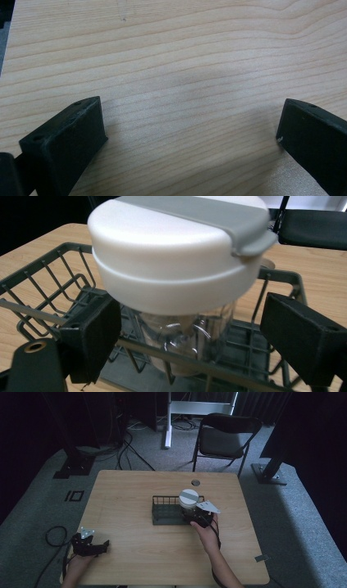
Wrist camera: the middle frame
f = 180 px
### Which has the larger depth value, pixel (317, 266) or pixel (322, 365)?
Pixel (317, 266)

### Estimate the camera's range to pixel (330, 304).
Approximately 23.6 cm

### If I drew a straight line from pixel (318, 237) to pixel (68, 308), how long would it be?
Approximately 84.5 cm

